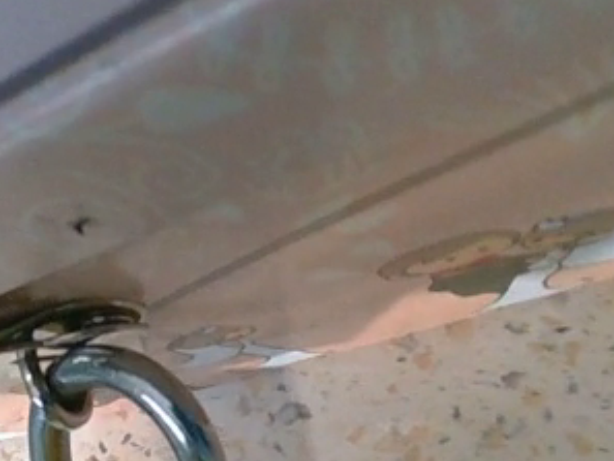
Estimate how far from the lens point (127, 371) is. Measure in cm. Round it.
8 cm, roughly.
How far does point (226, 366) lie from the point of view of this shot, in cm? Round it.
Roughly 12 cm.
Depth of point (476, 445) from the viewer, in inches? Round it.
Point (476, 445) sits about 4 in away.
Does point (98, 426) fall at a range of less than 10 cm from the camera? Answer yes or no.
no
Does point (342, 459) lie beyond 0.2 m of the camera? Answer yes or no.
no
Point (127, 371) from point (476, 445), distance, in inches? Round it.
They're about 2 in apart.
